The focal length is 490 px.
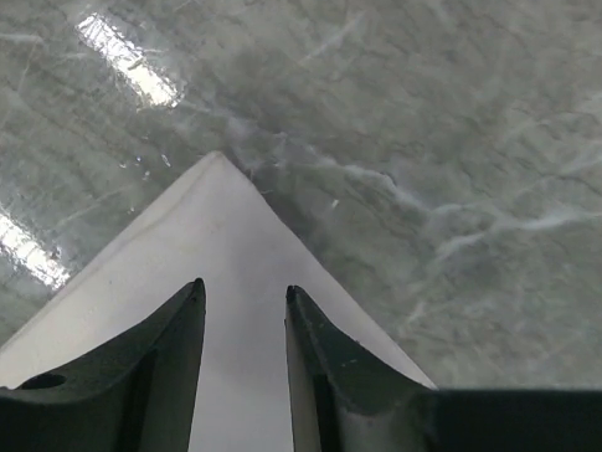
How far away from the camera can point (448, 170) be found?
0.647 feet

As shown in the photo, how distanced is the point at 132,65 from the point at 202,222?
2.38 inches

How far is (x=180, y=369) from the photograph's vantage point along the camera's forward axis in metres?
0.110

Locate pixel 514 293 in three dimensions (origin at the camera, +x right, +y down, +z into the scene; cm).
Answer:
(9.1, 2.9, 21.5)

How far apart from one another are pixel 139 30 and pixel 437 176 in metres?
0.123

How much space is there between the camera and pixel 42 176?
0.541ft

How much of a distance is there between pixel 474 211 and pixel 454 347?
5.9cm

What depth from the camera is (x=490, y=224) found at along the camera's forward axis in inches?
8.10

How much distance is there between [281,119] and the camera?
0.588 ft

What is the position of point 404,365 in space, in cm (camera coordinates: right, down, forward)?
(4.4, 6.0, 21.0)

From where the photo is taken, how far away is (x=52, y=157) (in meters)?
0.164

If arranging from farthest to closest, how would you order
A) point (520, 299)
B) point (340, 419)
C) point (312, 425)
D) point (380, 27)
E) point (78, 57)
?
point (520, 299) > point (380, 27) > point (78, 57) > point (312, 425) > point (340, 419)

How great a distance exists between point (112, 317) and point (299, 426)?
0.347ft

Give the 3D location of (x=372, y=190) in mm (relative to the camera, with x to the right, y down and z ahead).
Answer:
(28, -14, 192)

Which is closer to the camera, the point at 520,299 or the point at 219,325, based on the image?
the point at 219,325

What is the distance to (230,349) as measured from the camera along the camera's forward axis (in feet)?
0.629

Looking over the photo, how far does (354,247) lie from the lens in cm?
19.5

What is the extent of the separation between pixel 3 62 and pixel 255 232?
0.104 meters

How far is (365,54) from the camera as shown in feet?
0.595

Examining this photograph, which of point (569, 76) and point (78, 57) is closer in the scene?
point (78, 57)

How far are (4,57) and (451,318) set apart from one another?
19.7cm

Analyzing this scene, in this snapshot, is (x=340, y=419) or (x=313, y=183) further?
(x=313, y=183)

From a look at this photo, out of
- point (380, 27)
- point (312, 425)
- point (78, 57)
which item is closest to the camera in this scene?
point (312, 425)
